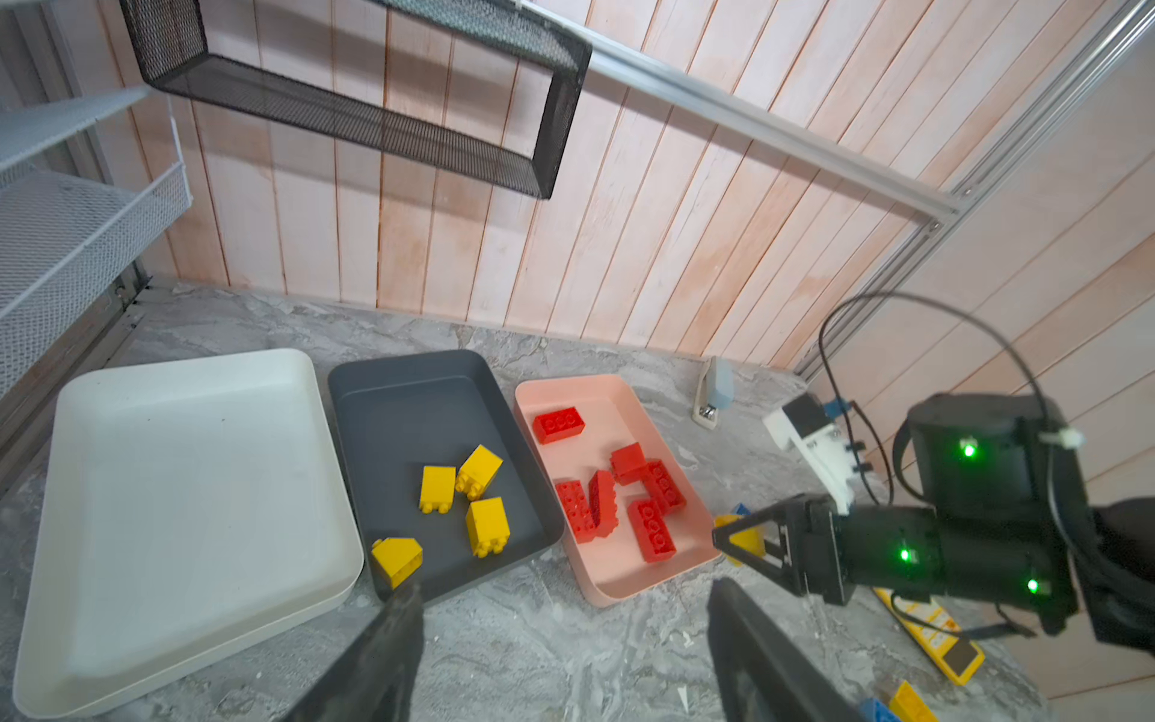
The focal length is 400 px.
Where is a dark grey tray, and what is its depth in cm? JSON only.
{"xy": [418, 407], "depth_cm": 50.5}
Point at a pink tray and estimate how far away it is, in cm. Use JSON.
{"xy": [607, 562], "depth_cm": 44.7}
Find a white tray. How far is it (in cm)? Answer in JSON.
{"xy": [198, 545], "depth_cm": 33.8}
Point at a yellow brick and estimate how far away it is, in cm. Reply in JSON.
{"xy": [487, 522], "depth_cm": 39.6}
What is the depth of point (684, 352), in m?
0.848
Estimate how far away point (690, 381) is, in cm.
74.8
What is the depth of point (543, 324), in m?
0.725
